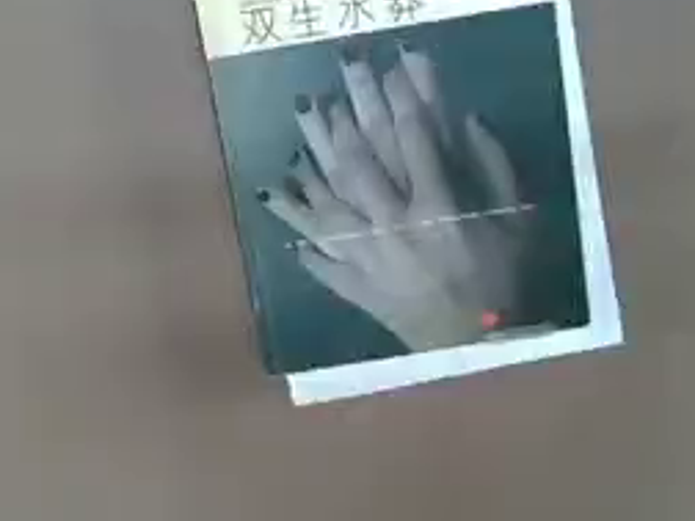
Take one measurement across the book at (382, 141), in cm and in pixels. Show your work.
True span ≈ 17.6 cm
Opposite edges: (228, 171), (586, 103)
Span in the image = √((586 - 228)² + (171 - 103)²) = 364 px
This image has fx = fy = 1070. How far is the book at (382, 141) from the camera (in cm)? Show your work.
Distance from the camera = focal length · true span / span in the image = 1070 · 17.6 / 364 = 51.7 cm
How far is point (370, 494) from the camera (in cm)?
60.8
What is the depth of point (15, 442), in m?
0.60
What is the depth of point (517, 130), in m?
0.51
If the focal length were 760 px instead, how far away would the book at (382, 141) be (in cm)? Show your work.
Distance from the camera = focal length · true span / span in the image = 760 · 17.6 / 364 = 36.7 cm
